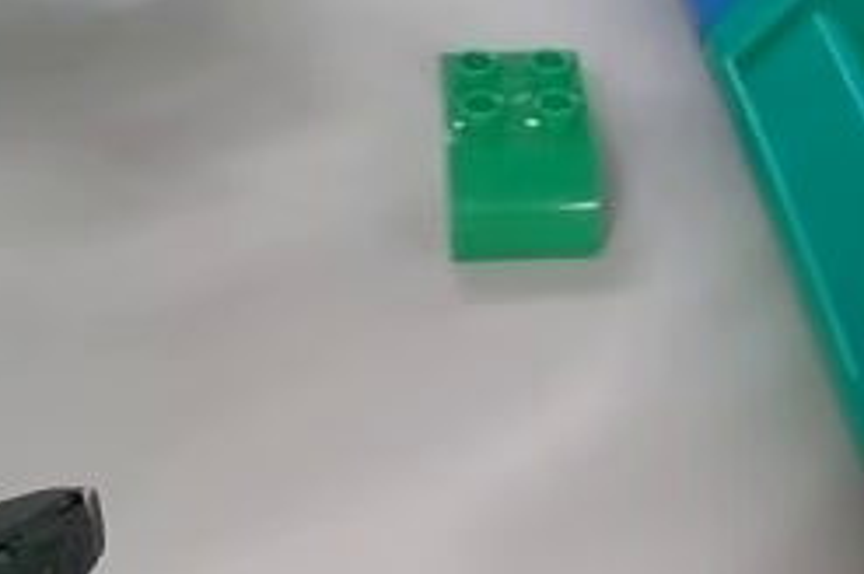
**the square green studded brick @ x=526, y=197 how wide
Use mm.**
31

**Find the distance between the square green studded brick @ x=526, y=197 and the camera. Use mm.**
282

